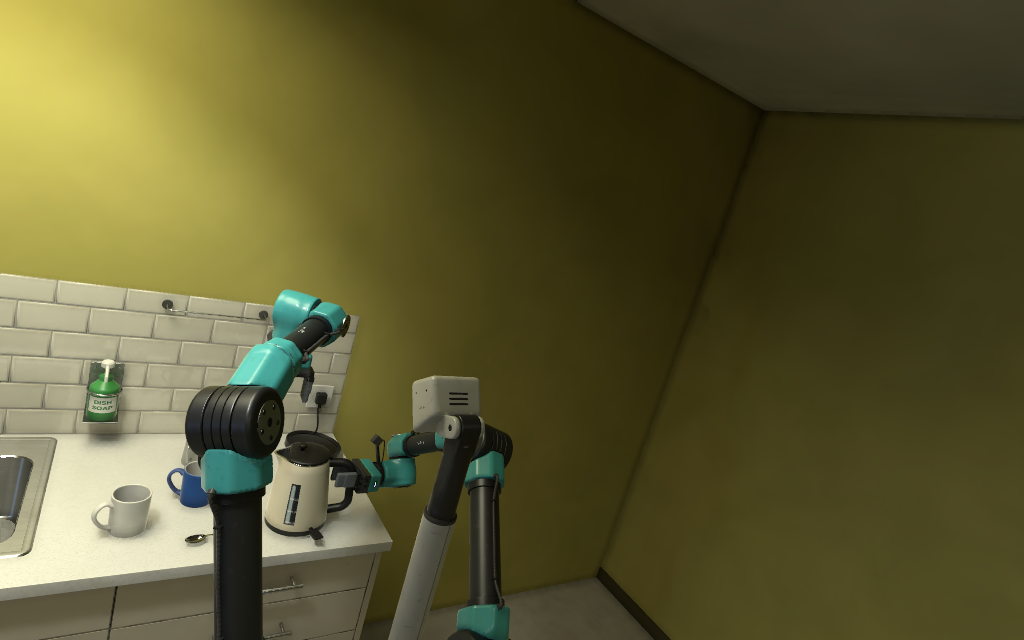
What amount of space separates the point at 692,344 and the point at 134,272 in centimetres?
236.0

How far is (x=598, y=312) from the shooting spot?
8.389 ft

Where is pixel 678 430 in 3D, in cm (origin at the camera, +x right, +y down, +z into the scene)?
(84.3, 55.9, 288.5)

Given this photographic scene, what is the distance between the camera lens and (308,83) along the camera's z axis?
165.4 cm

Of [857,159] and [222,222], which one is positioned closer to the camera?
[222,222]

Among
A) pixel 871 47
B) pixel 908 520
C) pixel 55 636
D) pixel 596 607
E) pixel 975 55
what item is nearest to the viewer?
pixel 55 636

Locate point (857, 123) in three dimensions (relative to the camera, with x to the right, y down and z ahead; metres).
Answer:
(1.417, -0.806, 2.337)

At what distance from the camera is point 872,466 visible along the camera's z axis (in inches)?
84.73

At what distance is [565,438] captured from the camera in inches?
106.83

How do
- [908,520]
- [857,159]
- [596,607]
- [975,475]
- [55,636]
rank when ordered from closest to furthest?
[55,636] < [975,475] < [908,520] < [857,159] < [596,607]

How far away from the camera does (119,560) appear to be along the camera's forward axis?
1.246m

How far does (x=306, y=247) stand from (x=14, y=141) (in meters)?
0.724

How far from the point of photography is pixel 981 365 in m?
1.919

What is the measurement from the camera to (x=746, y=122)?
8.710ft

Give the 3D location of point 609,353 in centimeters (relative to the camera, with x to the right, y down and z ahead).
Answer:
(45.9, 15.8, 268.1)

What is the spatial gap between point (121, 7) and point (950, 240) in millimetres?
2638

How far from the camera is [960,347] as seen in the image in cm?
197.2

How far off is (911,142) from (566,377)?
1634 mm

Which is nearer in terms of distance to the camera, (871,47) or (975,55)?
(975,55)

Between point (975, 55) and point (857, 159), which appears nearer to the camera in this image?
point (975, 55)

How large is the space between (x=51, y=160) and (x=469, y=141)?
45.75 inches

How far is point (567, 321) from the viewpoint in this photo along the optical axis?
247.8cm

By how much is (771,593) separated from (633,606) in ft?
2.655
